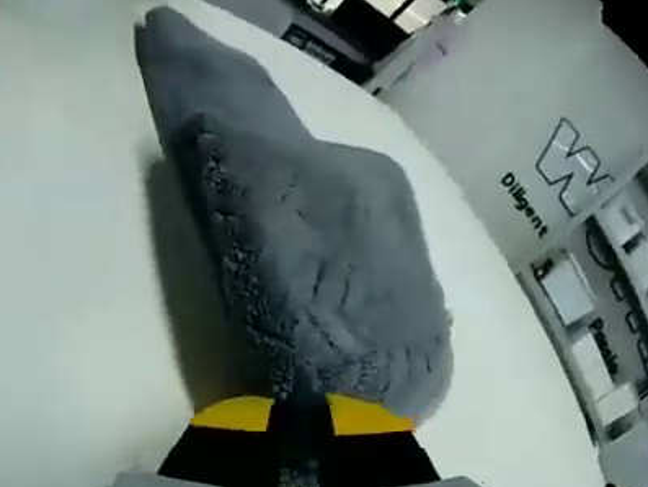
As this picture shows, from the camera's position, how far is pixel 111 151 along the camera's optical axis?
0.155 m

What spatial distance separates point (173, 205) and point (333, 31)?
94.65 inches

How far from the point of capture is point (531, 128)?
7.032 feet

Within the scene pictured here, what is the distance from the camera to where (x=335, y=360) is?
0.392ft

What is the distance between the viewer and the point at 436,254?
0.421 meters

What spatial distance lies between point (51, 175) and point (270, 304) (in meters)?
0.116

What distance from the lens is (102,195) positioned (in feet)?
0.444

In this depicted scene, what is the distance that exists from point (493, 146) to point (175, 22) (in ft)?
8.384

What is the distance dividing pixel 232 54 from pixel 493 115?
250.9 cm

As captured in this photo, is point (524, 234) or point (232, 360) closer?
point (232, 360)

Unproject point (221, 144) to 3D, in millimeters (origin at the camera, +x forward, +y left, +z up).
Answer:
(153, 48, 47)

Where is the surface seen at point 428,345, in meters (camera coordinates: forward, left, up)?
(0.166, -0.054, -0.052)

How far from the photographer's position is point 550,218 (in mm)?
2123

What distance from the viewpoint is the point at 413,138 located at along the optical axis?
0.955 metres

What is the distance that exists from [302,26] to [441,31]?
1053 mm

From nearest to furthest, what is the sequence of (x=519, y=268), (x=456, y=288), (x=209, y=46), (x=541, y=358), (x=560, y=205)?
(x=209, y=46) → (x=456, y=288) → (x=541, y=358) → (x=519, y=268) → (x=560, y=205)

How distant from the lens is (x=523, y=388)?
395 mm

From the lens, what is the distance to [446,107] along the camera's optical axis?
7.945 feet

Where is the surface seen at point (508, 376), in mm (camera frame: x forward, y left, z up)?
(372, -237, -167)

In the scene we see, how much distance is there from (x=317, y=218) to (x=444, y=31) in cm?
266.8

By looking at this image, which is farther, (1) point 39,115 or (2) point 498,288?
(2) point 498,288

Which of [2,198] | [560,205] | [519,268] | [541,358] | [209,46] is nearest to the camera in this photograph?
[2,198]

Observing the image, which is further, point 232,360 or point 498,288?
point 498,288
